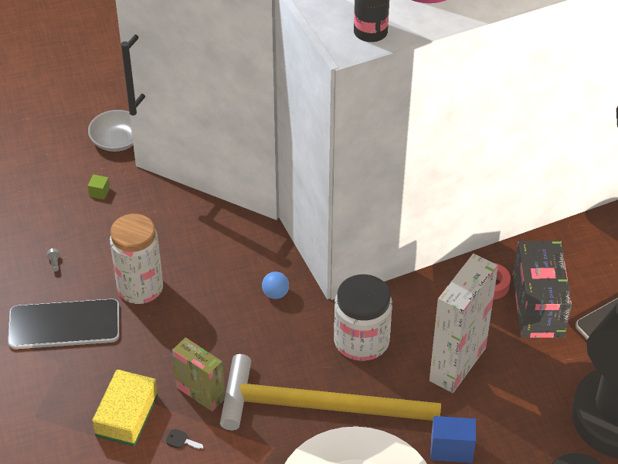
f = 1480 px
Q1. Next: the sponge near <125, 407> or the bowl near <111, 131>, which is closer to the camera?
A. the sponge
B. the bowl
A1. A.

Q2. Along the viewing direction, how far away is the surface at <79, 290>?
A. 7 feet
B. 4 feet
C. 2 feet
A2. A.

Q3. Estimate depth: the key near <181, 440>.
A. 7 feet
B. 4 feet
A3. A.

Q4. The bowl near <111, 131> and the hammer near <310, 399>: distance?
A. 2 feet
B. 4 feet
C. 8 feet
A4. A.

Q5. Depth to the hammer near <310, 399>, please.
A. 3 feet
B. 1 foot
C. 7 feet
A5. C.

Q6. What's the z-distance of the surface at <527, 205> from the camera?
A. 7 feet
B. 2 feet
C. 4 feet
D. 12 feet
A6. A.

